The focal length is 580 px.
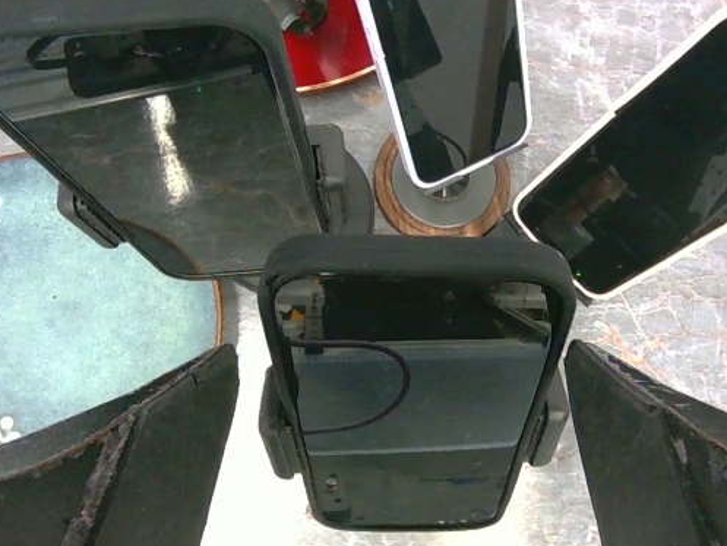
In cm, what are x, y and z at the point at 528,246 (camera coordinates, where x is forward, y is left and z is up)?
(12.7, -3.7, 0.6)

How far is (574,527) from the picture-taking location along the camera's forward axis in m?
0.36

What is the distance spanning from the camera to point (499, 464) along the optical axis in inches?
7.36

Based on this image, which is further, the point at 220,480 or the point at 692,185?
the point at 220,480

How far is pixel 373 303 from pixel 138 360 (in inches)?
10.81

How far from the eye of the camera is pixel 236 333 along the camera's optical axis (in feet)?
1.24

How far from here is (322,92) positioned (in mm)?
400

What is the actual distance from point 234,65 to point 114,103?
0.109 feet

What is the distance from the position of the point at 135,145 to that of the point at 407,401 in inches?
4.07

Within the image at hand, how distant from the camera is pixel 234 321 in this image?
0.38 m

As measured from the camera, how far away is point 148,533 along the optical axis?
0.331 ft

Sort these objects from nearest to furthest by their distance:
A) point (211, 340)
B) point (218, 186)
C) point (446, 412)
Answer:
1. point (446, 412)
2. point (218, 186)
3. point (211, 340)

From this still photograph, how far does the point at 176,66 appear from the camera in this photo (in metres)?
0.14

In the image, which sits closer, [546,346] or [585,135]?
[546,346]

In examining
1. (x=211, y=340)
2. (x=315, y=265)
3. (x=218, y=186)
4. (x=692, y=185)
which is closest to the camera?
(x=315, y=265)

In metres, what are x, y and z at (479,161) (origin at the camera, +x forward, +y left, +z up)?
(0.318, -0.065, 0.062)

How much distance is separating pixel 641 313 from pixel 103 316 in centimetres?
35.5

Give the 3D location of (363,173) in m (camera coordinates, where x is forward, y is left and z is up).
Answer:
(0.383, -0.001, 0.066)

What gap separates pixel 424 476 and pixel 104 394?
0.24 metres

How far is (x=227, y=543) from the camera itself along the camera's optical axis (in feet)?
1.17

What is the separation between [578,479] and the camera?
0.36m

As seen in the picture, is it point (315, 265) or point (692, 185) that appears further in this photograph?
point (692, 185)

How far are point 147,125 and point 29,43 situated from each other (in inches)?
1.29
